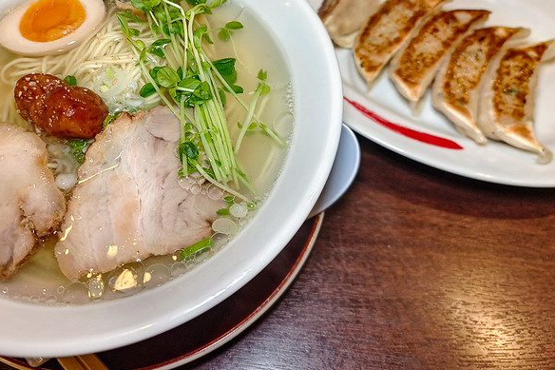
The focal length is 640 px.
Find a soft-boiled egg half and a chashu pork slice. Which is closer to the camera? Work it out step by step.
Soft-boiled egg half: pixel (51, 22), depth ≈ 29.2 cm
Chashu pork slice: pixel (132, 198), depth ≈ 23.8 cm
Compare the depths: 23.8 < 29.2
Closer to the camera: chashu pork slice
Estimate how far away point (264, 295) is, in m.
0.24
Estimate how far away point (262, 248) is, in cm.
20.1
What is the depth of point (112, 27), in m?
0.29
